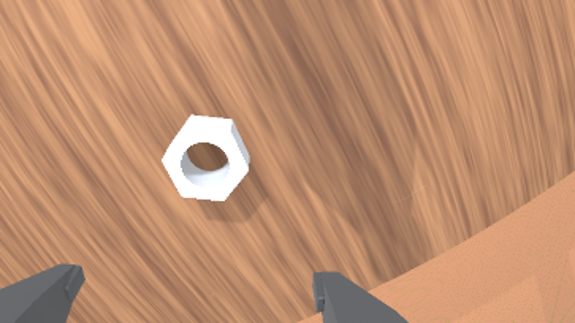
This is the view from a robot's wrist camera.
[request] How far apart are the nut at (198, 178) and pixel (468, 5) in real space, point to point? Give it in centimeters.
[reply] 17.6 cm.
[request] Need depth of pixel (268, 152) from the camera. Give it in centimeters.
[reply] 21.8 cm.
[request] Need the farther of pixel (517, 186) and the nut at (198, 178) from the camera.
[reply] Pixel (517, 186).
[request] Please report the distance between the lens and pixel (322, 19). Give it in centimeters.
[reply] 19.2 cm.
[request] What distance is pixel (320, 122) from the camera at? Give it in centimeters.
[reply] 21.4 cm.
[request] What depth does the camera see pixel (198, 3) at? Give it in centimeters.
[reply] 18.4 cm.
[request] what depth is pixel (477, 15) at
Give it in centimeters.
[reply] 19.7 cm.
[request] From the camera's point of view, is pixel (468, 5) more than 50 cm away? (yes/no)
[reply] No.
